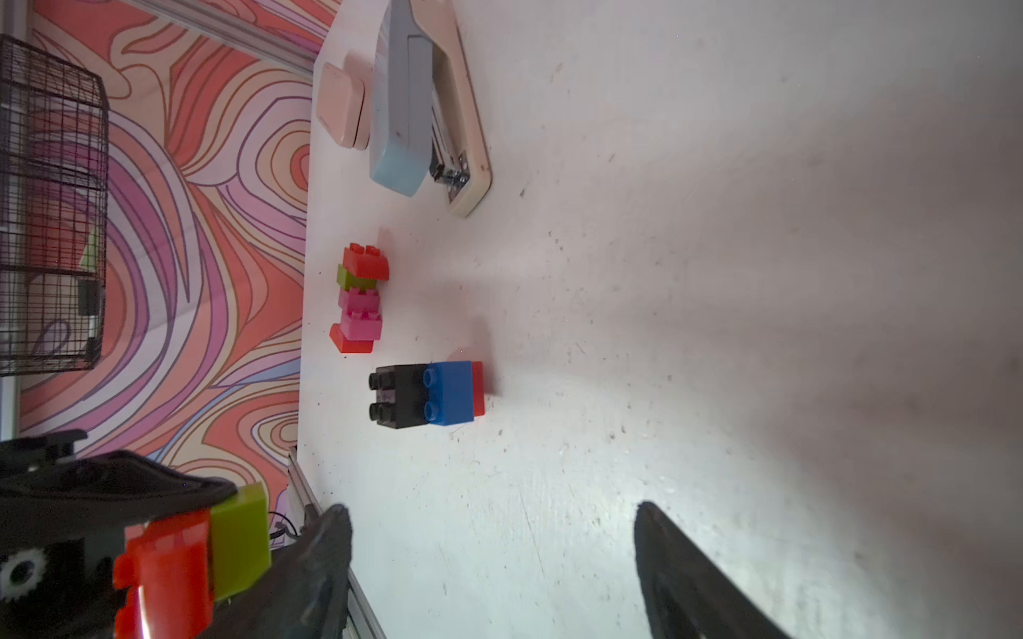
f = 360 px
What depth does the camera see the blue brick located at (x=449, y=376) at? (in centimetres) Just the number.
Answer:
19.6
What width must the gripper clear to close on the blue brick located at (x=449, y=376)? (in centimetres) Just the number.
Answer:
2.4
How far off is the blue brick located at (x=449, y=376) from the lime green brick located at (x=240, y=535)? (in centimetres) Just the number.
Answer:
10.6
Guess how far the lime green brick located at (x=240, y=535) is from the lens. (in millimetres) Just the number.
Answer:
142
